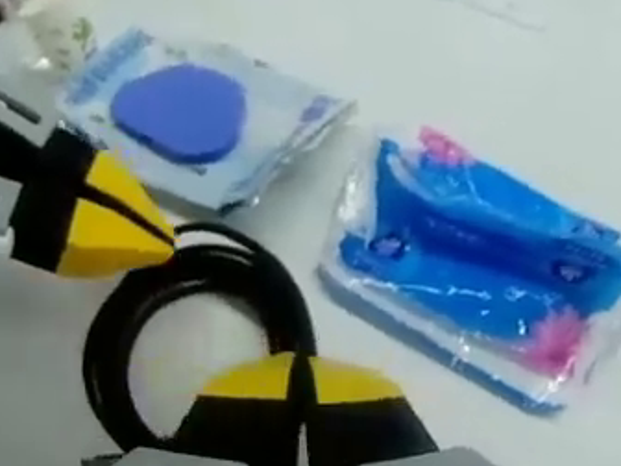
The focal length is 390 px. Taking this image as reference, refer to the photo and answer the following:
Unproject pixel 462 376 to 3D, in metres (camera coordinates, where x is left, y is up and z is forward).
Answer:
(-0.063, -0.061, 0.148)

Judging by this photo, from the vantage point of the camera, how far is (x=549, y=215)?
0.588 feet

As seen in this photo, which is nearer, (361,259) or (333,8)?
(361,259)

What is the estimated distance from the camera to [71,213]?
120 millimetres

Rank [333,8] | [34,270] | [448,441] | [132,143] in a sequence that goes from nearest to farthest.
1. [448,441]
2. [34,270]
3. [132,143]
4. [333,8]

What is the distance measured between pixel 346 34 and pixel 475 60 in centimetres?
11.2

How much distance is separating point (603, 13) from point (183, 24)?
0.523m

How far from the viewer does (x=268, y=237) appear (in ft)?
0.629

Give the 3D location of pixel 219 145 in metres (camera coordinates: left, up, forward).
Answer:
(0.052, 0.050, 0.216)

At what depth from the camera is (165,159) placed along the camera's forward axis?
8.59 inches

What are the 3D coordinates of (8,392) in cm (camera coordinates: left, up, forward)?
(15.0, -8.7, 14.2)

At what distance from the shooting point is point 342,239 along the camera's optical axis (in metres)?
0.169

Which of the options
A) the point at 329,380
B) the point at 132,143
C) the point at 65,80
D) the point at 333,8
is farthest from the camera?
the point at 333,8

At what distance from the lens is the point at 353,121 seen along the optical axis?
0.236m

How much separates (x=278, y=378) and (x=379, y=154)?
0.366ft

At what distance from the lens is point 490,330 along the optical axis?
0.487 feet

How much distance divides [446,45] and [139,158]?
25.4cm

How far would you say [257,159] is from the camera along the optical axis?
0.683ft

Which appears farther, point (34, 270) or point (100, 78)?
point (100, 78)

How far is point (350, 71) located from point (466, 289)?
0.603 feet

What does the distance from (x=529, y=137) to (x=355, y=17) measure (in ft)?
0.645

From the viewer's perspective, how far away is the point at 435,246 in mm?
169

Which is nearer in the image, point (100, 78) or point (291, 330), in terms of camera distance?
point (291, 330)
